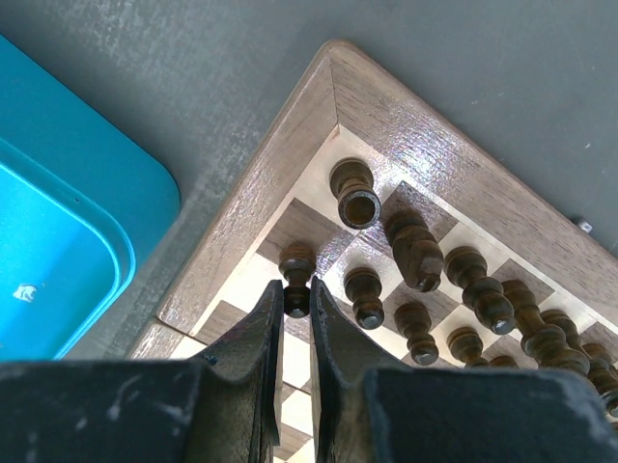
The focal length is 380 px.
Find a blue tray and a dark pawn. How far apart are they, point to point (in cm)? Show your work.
Blue tray: at (89, 204), depth ≈ 11.9 cm
Dark pawn: at (484, 298), depth ≈ 13.2 cm
Offset in the image plane ≈ 13.5 cm
Depth offset = 13.2 - 11.9 = 1.3 cm
Straight-line distance = √(offset in the image plane² + depth offset²) = √(13.5² + 1.3²) = 13.6 cm
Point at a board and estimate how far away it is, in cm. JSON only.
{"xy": [349, 110], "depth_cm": 13.4}
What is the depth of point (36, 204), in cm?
17.6
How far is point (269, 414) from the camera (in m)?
0.081
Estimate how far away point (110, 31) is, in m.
0.144
